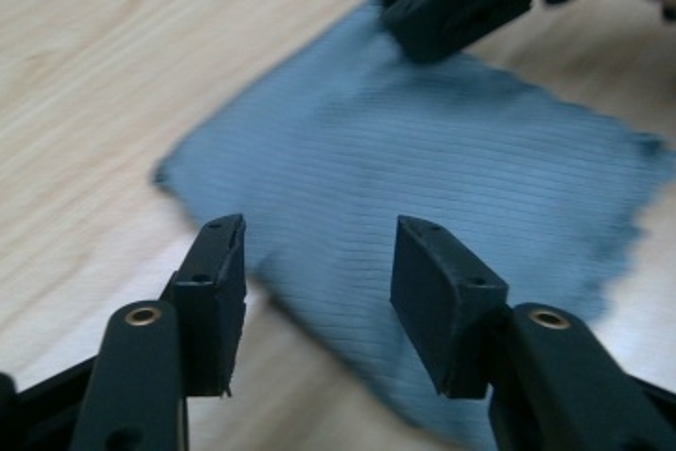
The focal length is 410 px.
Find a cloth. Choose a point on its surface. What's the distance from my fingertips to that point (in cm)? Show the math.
Where the fingertips would meet: at (314, 252), depth: about 11.4 cm
Cloth: at (445, 177), depth: about 13.7 cm
Forward = object depth - fingertip depth = 13.7 - 11.4 = 2.3 cm
Right of the fingertips: about 4.6 cm
Down from the fingertips: about -2.4 cm
Straight-line distance = sqrt(forward^2 + right^2 + down^2) = sqrt(2.3^2 + 4.6^2 + (-2.4)^2) = 5.7 cm
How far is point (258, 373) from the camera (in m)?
0.111
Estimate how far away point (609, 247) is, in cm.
12.4
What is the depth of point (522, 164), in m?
0.138
